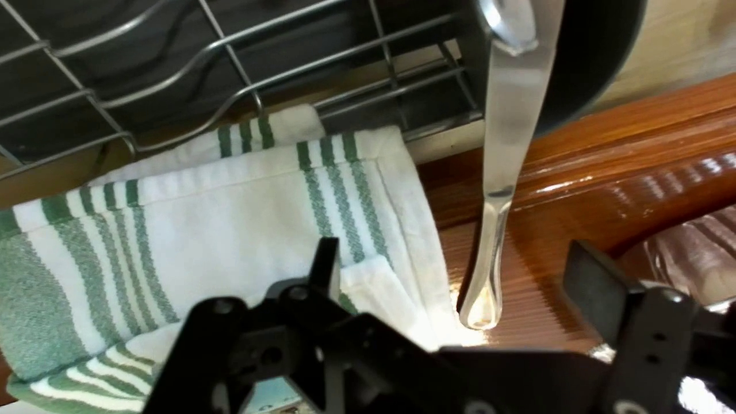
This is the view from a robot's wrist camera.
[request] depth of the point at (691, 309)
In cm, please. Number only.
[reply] 10.9
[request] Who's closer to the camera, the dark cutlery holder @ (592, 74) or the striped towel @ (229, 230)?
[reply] dark cutlery holder
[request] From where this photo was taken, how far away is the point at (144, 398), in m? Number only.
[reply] 0.253
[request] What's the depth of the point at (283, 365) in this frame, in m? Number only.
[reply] 0.115
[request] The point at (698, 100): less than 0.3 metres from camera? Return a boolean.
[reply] true
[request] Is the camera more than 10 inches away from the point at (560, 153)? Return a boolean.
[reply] false
